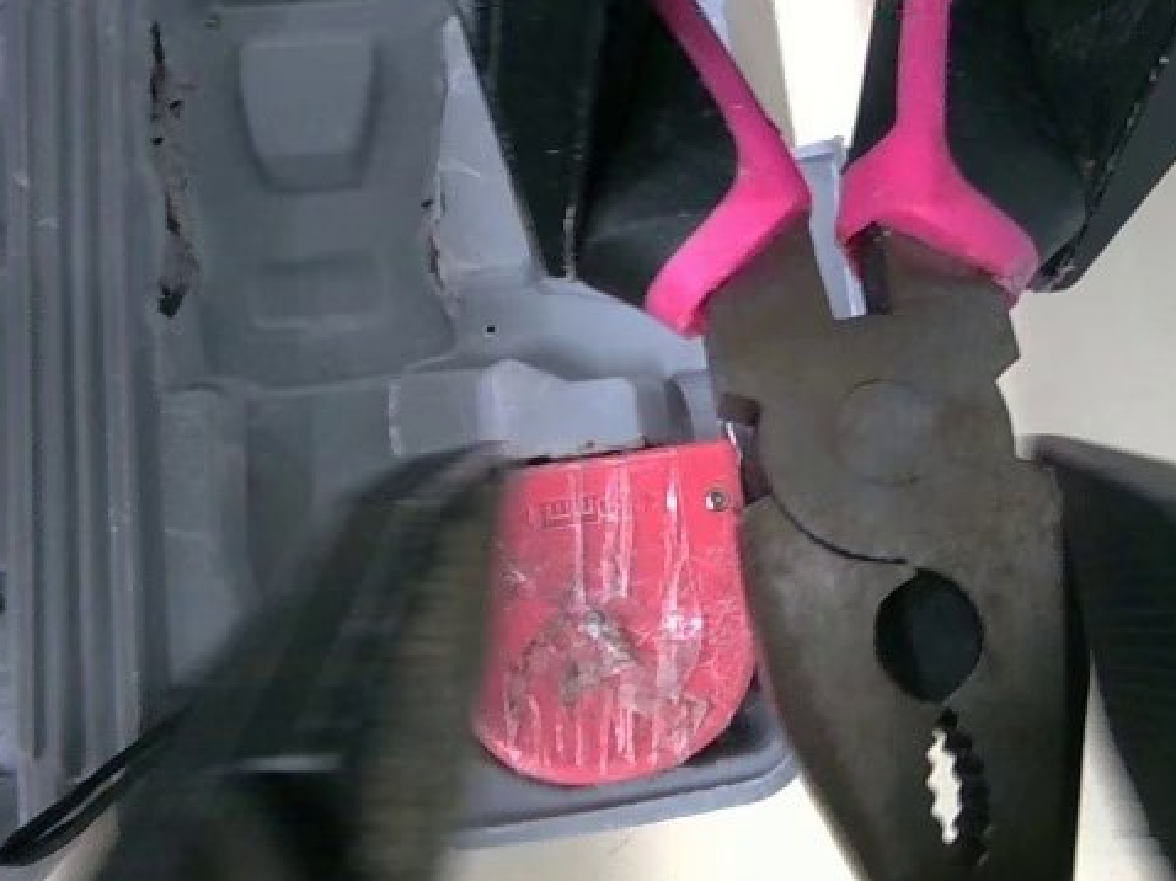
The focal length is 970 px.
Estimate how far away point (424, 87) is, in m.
0.199
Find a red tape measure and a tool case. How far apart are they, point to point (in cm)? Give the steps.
Red tape measure: at (611, 609), depth ≈ 18.2 cm
Tool case: at (259, 193), depth ≈ 19.1 cm
Difference across the image ≈ 10.7 cm
Depth difference = 19.1 - 18.2 = 0.9 cm
Straight-line distance = sqrt(difference across the image^2 + depth difference^2) = sqrt(10.7^2 + 0.9^2) = 10.7 cm
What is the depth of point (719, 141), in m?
0.083
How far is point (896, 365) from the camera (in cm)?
8.4
